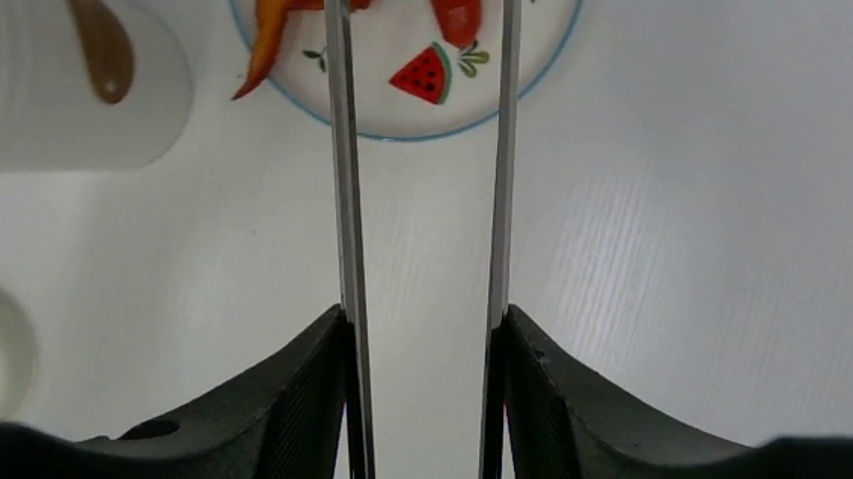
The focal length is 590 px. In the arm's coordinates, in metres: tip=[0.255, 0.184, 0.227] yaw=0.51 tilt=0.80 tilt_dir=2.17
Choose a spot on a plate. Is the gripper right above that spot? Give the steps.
Plate: at (422, 89)
Going straight down, the gripper lands at: (455, 239)
Gap right in the picture ~ -0.020 m
Gap up in the picture ~ 0.089 m
Picture right, in the arm's axes = (cos(yaw), sin(yaw)) = (cos(0.51), sin(0.51)) = (0.873, 0.488)
Picture up, in the arm's axes = (-sin(yaw), cos(yaw)) = (-0.488, 0.873)
Move = gap right * picture right + gap up * picture up = -0.020 * (0.873, 0.488) + 0.089 * (-0.488, 0.873) = (-0.061, 0.068) m
Target = tip + move = (0.255, 0.184) + (-0.061, 0.068) = (0.194, 0.252) m
Distance to move = sqrt((-0.061)**2 + 0.068**2) = 0.091 m
Lined up (within 0.02 m)? 0.091 >= 0.02, so no
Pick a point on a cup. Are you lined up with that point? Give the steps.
Cup: at (73, 79)
Going straight down, the gripper lands at: (455, 239)
Gap right in the picture ~ -0.168 m
Gap up in the picture ~ 0.079 m
Picture right, in the arm's axes = (cos(yaw), sin(yaw)) = (cos(0.51), sin(0.51)) = (0.873, 0.488)
Picture up, in the arm's axes = (-sin(yaw), cos(yaw)) = (-0.488, 0.873)
Move = gap right * picture right + gap up * picture up = -0.168 * (0.873, 0.488) + 0.079 * (-0.488, 0.873) = (-0.185, -0.013) m
Target = tip + move = (0.255, 0.184) + (-0.185, -0.013) = (0.070, 0.171) m
Distance to move = sqrt((-0.185)**2 + (-0.013)**2) = 0.185 m
Lined up (within 0.02 m)? 0.185 >= 0.02, so no
